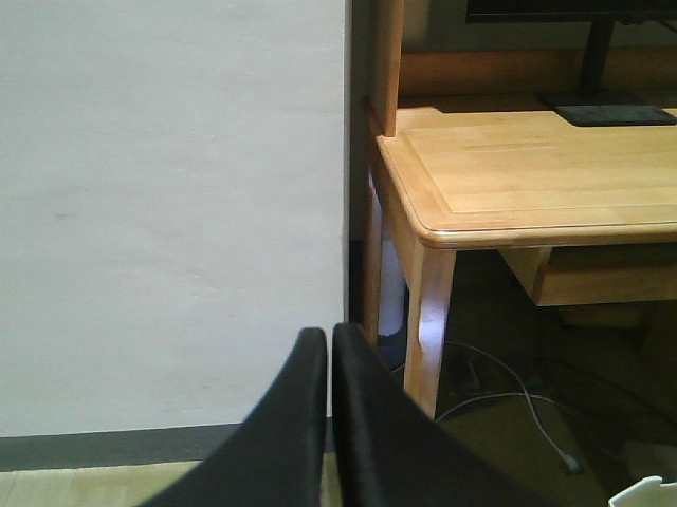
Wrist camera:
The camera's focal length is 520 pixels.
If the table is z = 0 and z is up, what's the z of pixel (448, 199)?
approximately 0.0 cm
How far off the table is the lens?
approximately 29.3 cm
